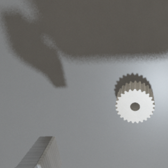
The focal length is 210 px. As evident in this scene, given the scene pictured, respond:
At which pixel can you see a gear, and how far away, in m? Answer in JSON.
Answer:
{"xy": [137, 96], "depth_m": 0.166}

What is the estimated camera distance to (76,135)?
21.8 cm

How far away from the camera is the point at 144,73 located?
0.573ft

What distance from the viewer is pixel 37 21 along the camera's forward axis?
0.179m

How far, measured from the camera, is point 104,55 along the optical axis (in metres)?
0.177
